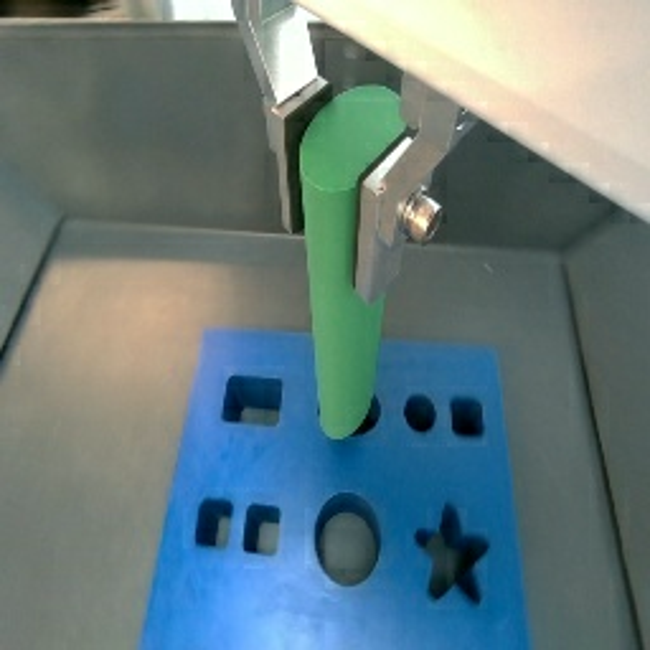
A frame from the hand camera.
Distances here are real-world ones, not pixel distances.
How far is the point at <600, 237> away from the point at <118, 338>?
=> 45.6cm
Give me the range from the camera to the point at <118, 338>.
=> 38.0cm
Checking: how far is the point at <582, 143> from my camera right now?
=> 6.4cm
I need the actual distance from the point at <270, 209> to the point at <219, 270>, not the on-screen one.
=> 7.0cm
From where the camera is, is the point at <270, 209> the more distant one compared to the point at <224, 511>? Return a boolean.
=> True
